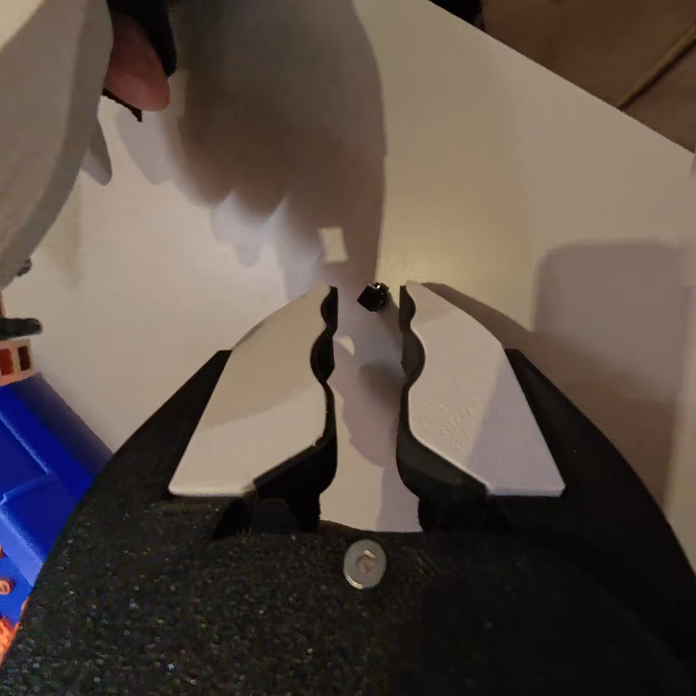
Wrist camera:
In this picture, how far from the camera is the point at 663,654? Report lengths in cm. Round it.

I'd estimate 4 cm.

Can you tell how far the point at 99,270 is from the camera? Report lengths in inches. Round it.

About 8 in from the camera.

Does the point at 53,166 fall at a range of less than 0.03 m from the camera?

no

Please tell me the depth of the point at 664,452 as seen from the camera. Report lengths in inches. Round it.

Its depth is about 5 in.

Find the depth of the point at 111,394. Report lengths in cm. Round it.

22 cm or so.

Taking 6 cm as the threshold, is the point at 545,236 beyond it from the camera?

yes

